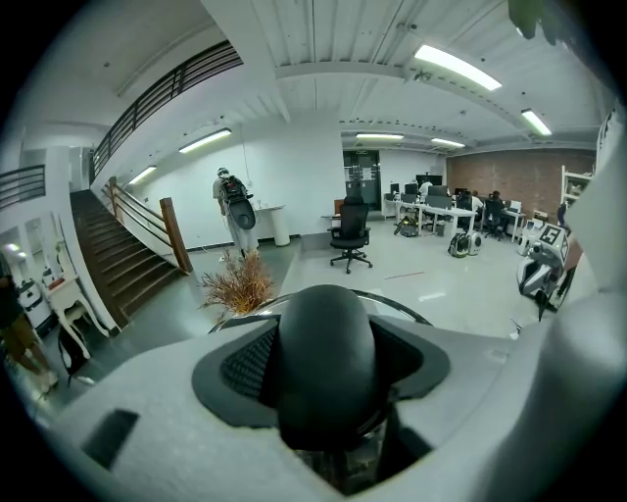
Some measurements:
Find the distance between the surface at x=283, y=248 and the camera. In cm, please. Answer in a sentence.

The surface at x=283, y=248 lies at roughly 267.4 centimeters from the camera.

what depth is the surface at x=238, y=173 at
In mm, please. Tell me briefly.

The surface at x=238, y=173 is at a depth of 2666 millimeters.

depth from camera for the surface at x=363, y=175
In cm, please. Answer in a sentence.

Looking through the camera, the surface at x=363, y=175 is about 497.3 centimeters away.

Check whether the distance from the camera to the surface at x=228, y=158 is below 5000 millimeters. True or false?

true

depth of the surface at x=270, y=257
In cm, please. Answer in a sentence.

The estimated depth of the surface at x=270, y=257 from the camera is 232.1 centimeters.

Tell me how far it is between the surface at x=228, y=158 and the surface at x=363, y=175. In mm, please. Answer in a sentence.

The actual distance between the surface at x=228, y=158 and the surface at x=363, y=175 is close to 4376 millimeters.

